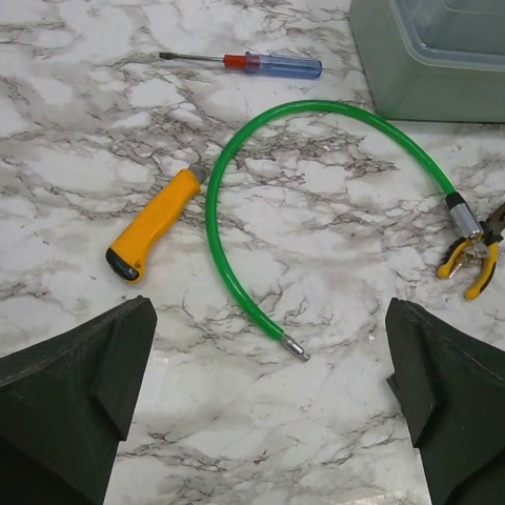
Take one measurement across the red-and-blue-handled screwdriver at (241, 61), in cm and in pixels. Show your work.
Real span: about 19.3 cm
Opposite edges: (159, 54), (321, 69)
Apparent span = sqrt((321 - 159)^2 + (69 - 54)^2) = 163 px
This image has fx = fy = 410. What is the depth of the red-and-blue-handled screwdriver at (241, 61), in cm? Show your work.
Depth = focal length * real span / apparent span = 410 * 19.3 / 163 = 48.5 cm
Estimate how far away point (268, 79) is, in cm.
50.1
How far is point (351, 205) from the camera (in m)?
0.463
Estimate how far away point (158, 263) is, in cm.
39.0
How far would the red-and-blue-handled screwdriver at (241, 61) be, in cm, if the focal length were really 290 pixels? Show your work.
Depth = focal length * real span / apparent span = 290 * 19.3 / 163 = 34.3 cm
